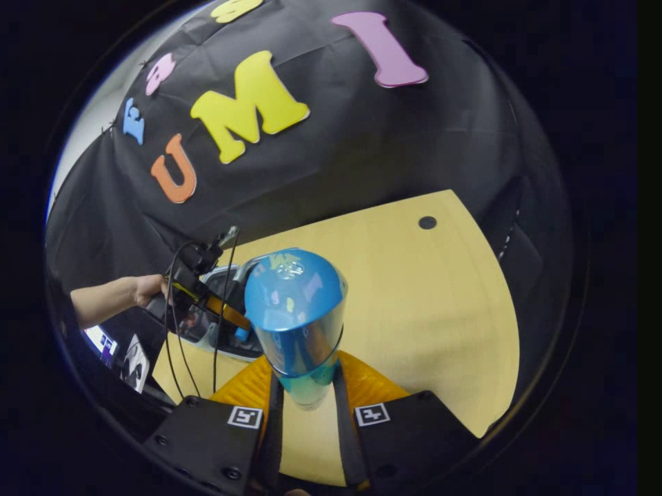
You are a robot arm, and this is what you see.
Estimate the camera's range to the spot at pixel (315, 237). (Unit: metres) Roughly 0.763 m.
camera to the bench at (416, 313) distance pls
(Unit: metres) Roughly 0.429 m.
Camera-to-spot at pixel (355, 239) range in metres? Roughly 0.679 m.
